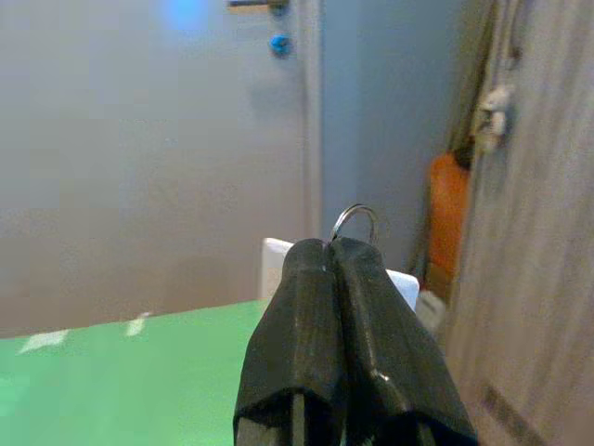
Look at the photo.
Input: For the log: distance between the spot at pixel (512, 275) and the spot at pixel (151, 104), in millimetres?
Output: 831 mm
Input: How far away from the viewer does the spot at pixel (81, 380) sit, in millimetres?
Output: 452 mm
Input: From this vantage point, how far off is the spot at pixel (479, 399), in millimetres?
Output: 840 mm
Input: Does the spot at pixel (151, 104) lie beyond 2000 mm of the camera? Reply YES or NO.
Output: NO
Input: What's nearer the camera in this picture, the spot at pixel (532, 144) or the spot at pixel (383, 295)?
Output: the spot at pixel (383, 295)
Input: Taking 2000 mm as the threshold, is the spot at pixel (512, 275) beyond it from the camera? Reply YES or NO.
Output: NO
